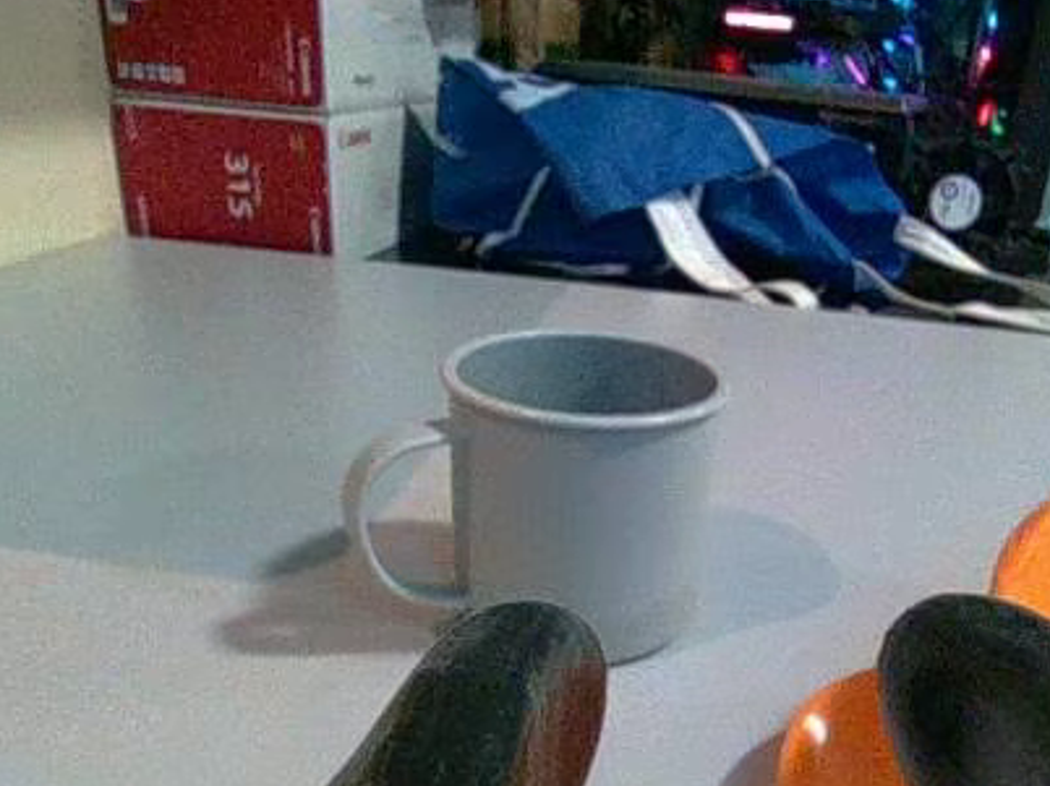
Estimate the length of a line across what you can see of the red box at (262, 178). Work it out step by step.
Real size ≈ 18.7 cm
Opposite edges: (119, 174), (398, 183)
Size in pixels = sqrt((398 - 119)^2 + (183 - 174)^2) = 279 px
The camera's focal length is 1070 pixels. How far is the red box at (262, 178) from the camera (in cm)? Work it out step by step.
Depth = focal length * real size / size in pixels = 1070 * 18.7 / 279 = 71.7 cm
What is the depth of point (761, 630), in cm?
33.0
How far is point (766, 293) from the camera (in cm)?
74.9
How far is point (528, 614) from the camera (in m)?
0.09
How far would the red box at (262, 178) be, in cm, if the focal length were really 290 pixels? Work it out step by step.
Depth = focal length * real size / size in pixels = 290 * 18.7 / 279 = 19.4 cm
